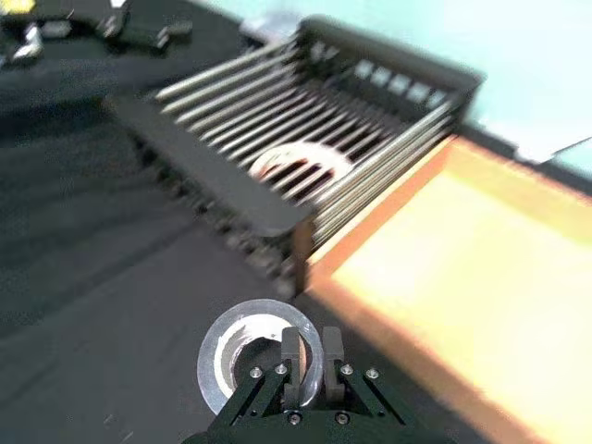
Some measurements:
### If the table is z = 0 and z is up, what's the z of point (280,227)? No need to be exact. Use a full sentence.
Point (280,227) is 9 centimetres above the table.

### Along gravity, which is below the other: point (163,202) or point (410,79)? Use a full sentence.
The one that's lower is point (163,202).

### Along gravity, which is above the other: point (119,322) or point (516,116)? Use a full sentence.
The one that's higher is point (516,116).

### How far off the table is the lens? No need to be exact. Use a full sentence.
The lens's height over the table is 24 centimetres.

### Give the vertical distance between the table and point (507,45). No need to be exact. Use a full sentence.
Relative to the table, the height of point (507,45) is 9 centimetres.

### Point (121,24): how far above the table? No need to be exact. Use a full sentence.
Point (121,24) is 12 centimetres above the table.

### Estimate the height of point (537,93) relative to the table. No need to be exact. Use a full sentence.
Relative to the table, the height of point (537,93) is 6 centimetres.

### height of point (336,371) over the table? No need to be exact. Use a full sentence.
Relative to the table, the height of point (336,371) is 10 centimetres.

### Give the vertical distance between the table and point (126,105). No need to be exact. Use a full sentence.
Point (126,105) is 9 centimetres above the table.

